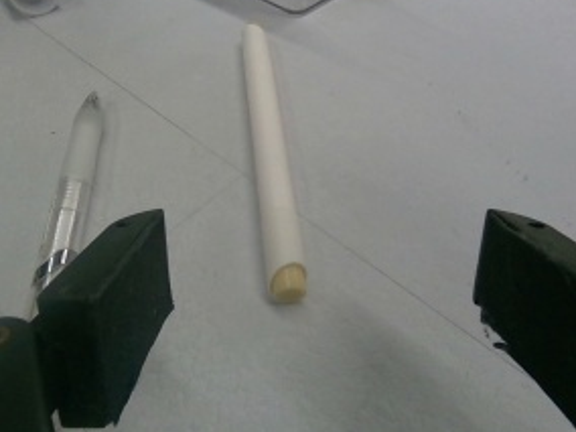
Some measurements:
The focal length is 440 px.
What is the distance between the camera and the spot at [27, 315]?
(A) 5.8 cm
(B) 21.1 cm
(C) 8.9 cm
(D) 13.8 cm
=> D
I'd like the distance from the camera to the spot at [224, 216].
(A) 1.7 cm
(B) 7.5 cm
(C) 3.5 cm
(D) 16.0 cm
=> D
What's the depth of the spot at [289, 230] in this frame?
(A) 36.4 cm
(B) 22.9 cm
(C) 14.4 cm
(D) 57.7 cm
=> C
What's the z-distance of the spot at [455, 337] from the camera?
(A) 13.3 cm
(B) 24.4 cm
(C) 44.8 cm
(D) 7.3 cm
=> A
does the spot at [526, 155] exceed 30 cm in distance from the camera
(A) Yes
(B) No
=> B
depth from camera for the spot at [520, 191]
(A) 1.6 cm
(B) 7.6 cm
(C) 3.5 cm
(D) 16.6 cm
=> D
Could you tell me how far apart the spot at [183, 205] and the spot at [526, 155] really are?
(A) 1.9 cm
(B) 7.1 cm
(C) 3.6 cm
(D) 13.7 cm
=> D
distance from camera to the spot at [183, 205]?
(A) 132.2 cm
(B) 16.3 cm
(C) 32.8 cm
(D) 65.8 cm
=> B
